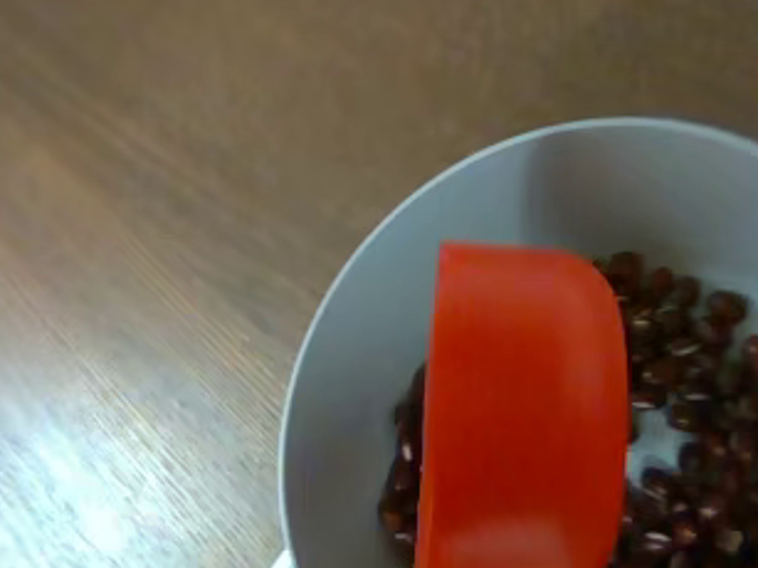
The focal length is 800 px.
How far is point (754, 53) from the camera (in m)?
0.23
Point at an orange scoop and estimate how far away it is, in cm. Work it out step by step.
Location: (524, 384)
Endpoints: (425, 429), (624, 442)
Size in pixels = sqrt((624 - 425)**2 + (442 - 429)**2) = 199 px
Actual size ~ 2.8 cm
Depth = focal length * actual size / size in pixels = 800 * 2.8 / 199 = 11.3 cm
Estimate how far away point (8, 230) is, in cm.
36.8
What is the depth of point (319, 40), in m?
0.31
